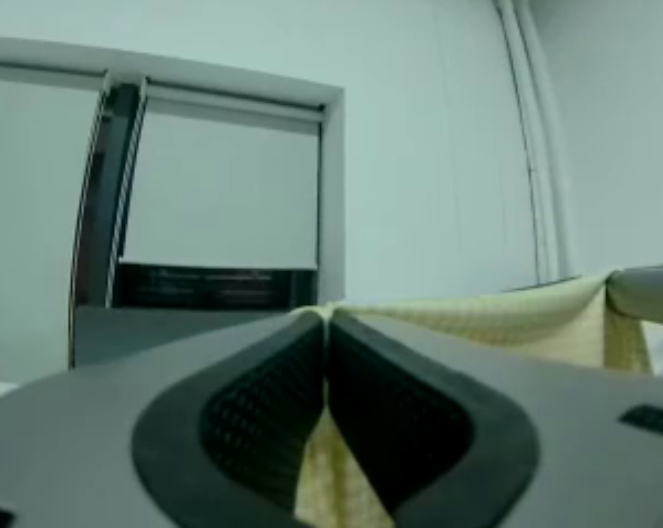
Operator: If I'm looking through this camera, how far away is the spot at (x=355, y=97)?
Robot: 43.1 in
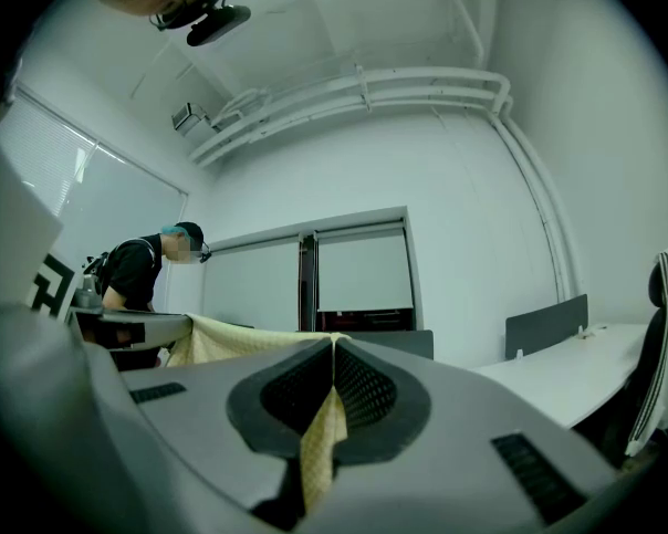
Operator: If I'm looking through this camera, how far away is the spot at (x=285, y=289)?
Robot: 51.1 in
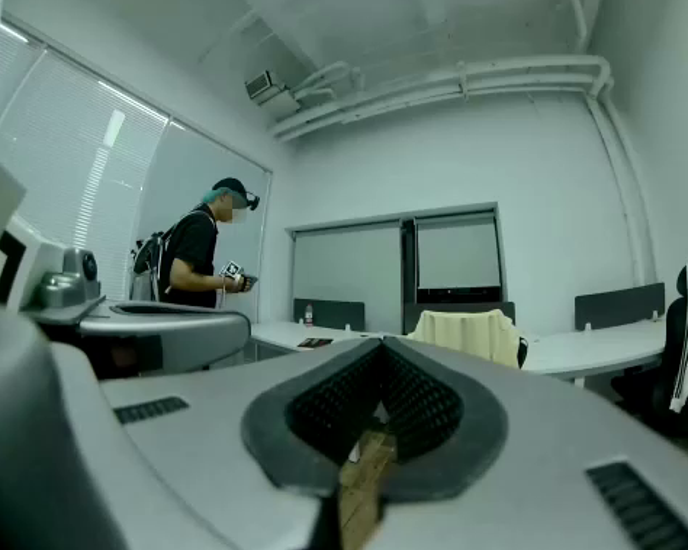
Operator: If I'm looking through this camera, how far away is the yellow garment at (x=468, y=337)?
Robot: 26.5 in
